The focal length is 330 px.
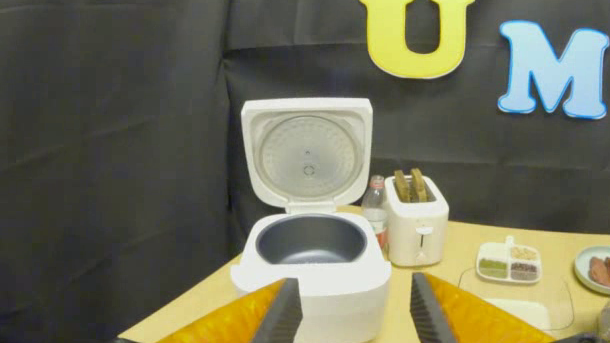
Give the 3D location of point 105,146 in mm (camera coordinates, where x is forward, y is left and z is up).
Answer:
(431, 317, 36)

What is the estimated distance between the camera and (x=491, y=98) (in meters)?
0.429

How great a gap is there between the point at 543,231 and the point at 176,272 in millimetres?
713

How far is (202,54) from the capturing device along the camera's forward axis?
1.812ft

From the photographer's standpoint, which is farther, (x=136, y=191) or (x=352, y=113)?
(x=136, y=191)

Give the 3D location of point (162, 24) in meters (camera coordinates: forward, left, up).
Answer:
(0.453, 0.255, 0.273)

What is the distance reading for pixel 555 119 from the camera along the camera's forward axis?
391 millimetres

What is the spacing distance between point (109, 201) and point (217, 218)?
27.2cm

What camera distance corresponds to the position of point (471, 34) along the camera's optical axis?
401 millimetres

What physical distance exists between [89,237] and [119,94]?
0.264 m

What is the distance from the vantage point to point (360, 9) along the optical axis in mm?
464

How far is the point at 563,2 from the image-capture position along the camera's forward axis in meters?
0.305

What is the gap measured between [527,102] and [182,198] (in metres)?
0.642

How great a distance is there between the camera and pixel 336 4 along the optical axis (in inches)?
18.82

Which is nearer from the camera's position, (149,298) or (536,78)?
(536,78)

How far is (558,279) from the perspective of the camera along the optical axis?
0.317m

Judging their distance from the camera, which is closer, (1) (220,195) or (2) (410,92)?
(2) (410,92)
